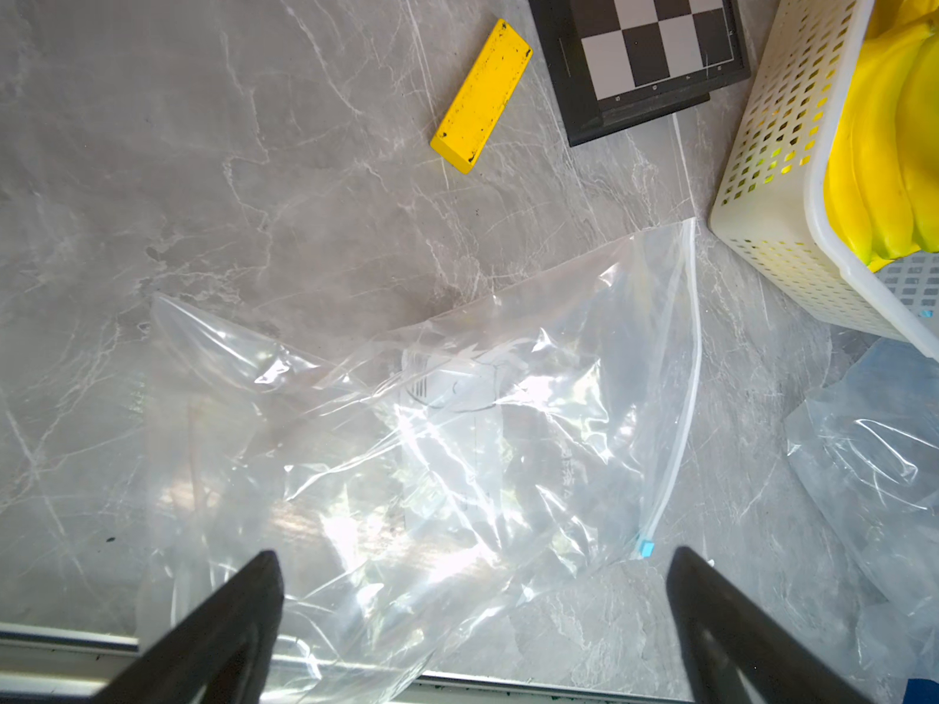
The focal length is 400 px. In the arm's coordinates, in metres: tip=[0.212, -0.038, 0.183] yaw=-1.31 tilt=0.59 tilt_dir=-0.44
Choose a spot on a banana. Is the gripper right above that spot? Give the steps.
Banana: pixel (928, 170)
Spot straight below the gripper: (372, 424)
Error right in the picture ≈ 0.400 m
Error up in the picture ≈ 0.168 m
Picture right, in the arm's axes = (cos(yaw), sin(yaw)) = (cos(-1.31), sin(-1.31)) = (0.258, -0.966)
Picture up, in the arm's axes = (-sin(yaw), cos(yaw)) = (0.966, 0.258)
Move = error right × picture right + error up × picture up = 0.400 × (0.258, -0.966) + 0.168 × (0.966, 0.258) = (0.265, -0.343) m
Target = tip + move = (0.212, -0.038) + (0.265, -0.343) = (0.477, -0.381) m
Length of the move = √(0.265² + (-0.343)²) = 0.433 m
Lined up (within 0.02 m)? 0.433 ≥ 0.02, so no
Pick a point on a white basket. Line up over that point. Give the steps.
White basket: pixel (763, 200)
Spot straight below the gripper: (372, 424)
Error right in the picture ≈ 0.267 m
Error up in the picture ≈ 0.142 m
Picture right, in the arm's axes = (cos(yaw), sin(yaw)) = (cos(-1.31), sin(-1.31)) = (0.258, -0.966)
Picture up, in the arm's axes = (-sin(yaw), cos(yaw)) = (0.966, 0.258)
Move = error right × picture right + error up × picture up = 0.267 × (0.258, -0.966) + 0.142 × (0.966, 0.258) = (0.206, -0.221) m
Target = tip + move = (0.212, -0.038) + (0.206, -0.221) = (0.418, -0.259) m
Length of the move = √(0.206² + (-0.221)²) = 0.302 m
Lined up already (within 0.02 m)? 0.302 ≥ 0.02, so no
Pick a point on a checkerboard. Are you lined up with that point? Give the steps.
Checkerboard: pixel (649, 42)
Spot straight below the gripper: (372, 424)
Error right in the picture ≈ 0.185 m
Error up in the picture ≈ 0.241 m
Picture right, in the arm's axes = (cos(yaw), sin(yaw)) = (cos(-1.31), sin(-1.31)) = (0.258, -0.966)
Picture up, in the arm's axes = (-sin(yaw), cos(yaw)) = (0.966, 0.258)
Move = error right × picture right + error up × picture up = 0.185 × (0.258, -0.966) + 0.241 × (0.966, 0.258) = (0.281, -0.117) m
Target = tip + move = (0.212, -0.038) + (0.281, -0.117) = (0.493, -0.155) m
Length of the move = √(0.281² + (-0.117)²) = 0.304 m
Lined up (within 0.02 m)? 0.304 ≥ 0.02, so no
